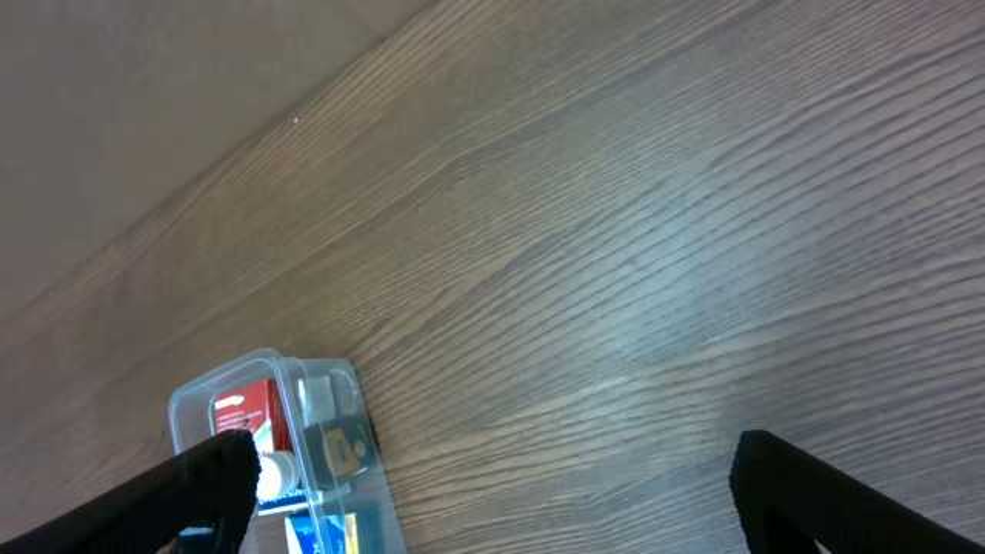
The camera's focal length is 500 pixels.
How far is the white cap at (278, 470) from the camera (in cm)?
37.8
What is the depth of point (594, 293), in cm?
38.6
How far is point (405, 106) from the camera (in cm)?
47.3
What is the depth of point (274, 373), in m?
0.39
